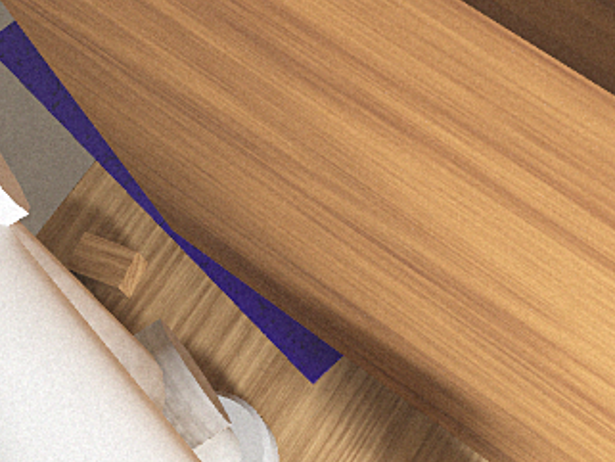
- the spot at pixel (545,355) / the block at (106,265) distance: 0.474 meters
- estimated depth of the block at (106,265): 0.849 meters
- distance between the spot at pixel (177,351) and the spot at pixel (215,439): 0.110 meters
- the spot at pixel (458,85) z-depth: 0.278 meters
